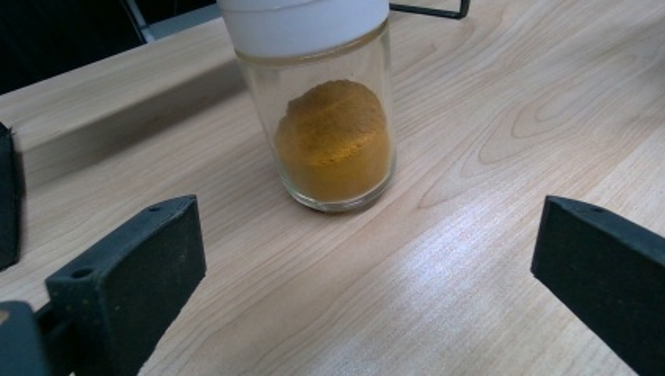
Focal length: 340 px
**Question:** is the spot at 179,168 more distant from the lens than the spot at 436,265
**Answer:** Yep.

**Question:** Straight-line distance, the jar at 337,132 to the spot at 436,265 (centimetres)? Just the number.
**Answer:** 8.1

**Question:** how far away is the jar at 337,132 from the camera in this shot
Answer in centimetres. Just the number.
**Answer:** 16.5

**Question:** Which is nearer in depth, the spot at 270,90 or the spot at 417,243?
**Answer:** spot at 270,90

**Question:** Of the spot at 488,27 and the spot at 505,159, which has the smaller depth?
**Answer:** spot at 505,159

**Question:** Please compute the straight-line distance between the spot at 488,27 and the spot at 214,75. Answer in centimetres. Just the number.
**Answer:** 32.2

